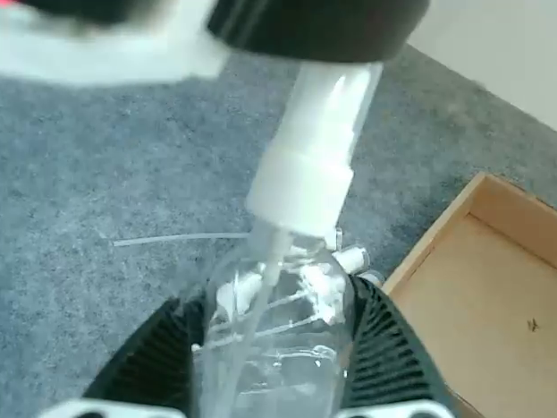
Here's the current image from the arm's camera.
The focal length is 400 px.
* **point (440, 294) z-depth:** 10 in
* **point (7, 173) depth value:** 12 in
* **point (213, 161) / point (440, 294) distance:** 8 in
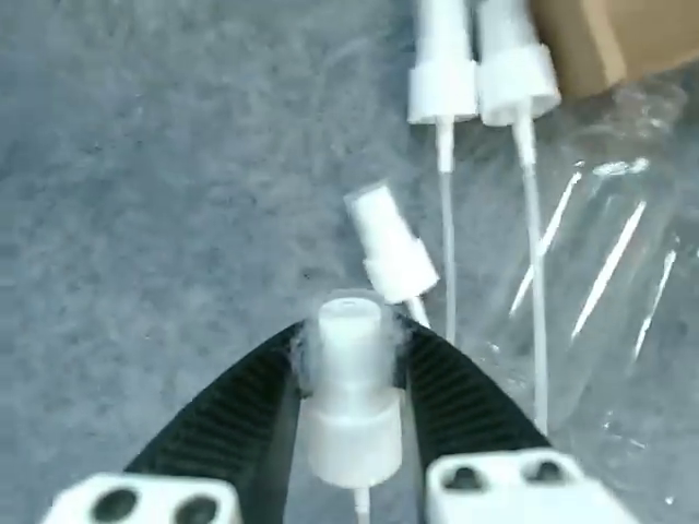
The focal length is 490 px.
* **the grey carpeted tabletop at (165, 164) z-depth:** 7 in
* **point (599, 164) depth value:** 7 in
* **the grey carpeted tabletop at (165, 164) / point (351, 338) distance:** 4 in
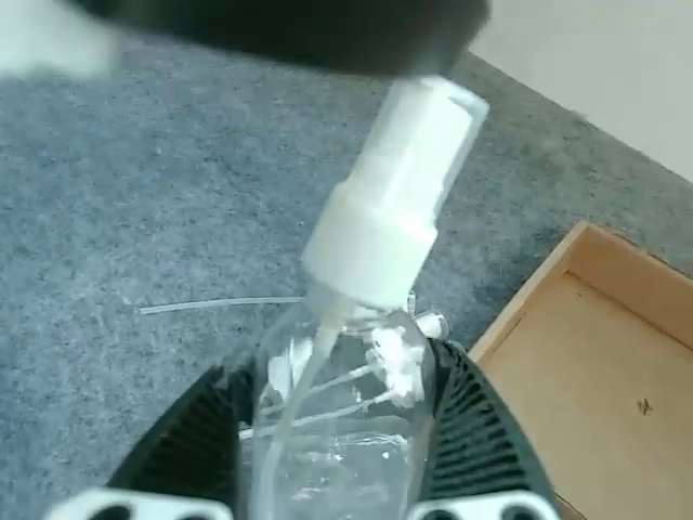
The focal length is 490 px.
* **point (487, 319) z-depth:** 11 in
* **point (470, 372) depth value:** 4 in
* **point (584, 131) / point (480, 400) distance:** 15 in
